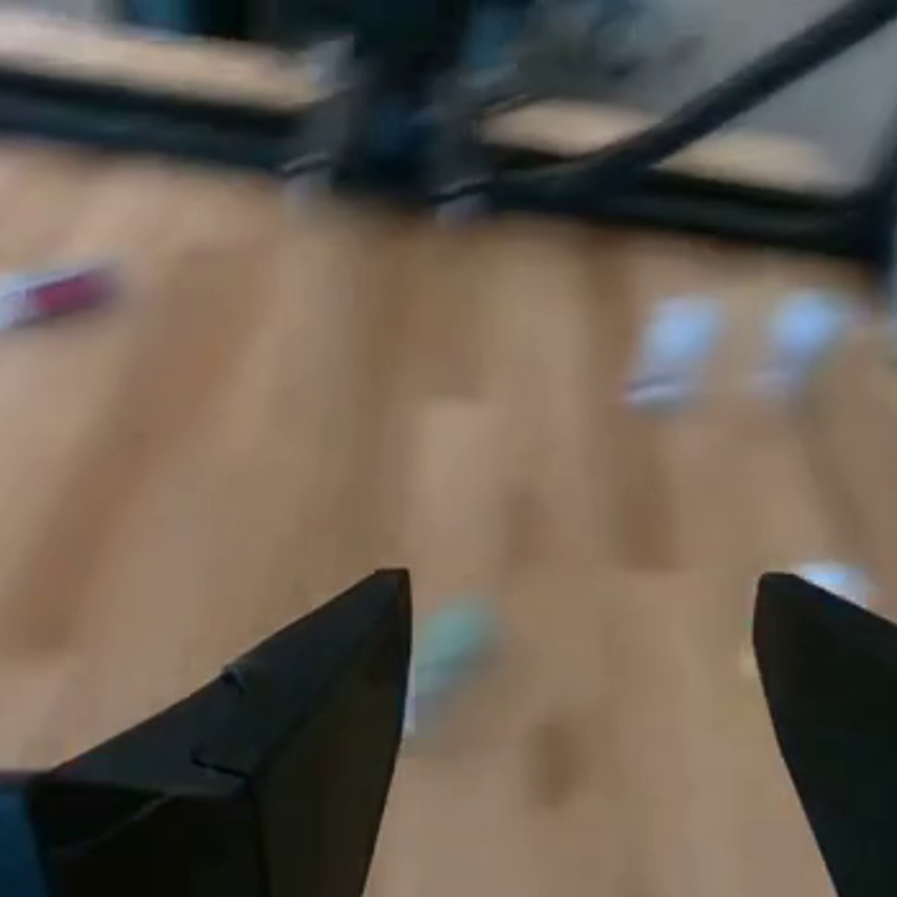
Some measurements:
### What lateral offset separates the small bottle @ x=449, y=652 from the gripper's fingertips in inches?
1.7 left

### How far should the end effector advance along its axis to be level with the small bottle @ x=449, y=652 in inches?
8.4

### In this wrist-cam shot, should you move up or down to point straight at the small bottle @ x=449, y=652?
down

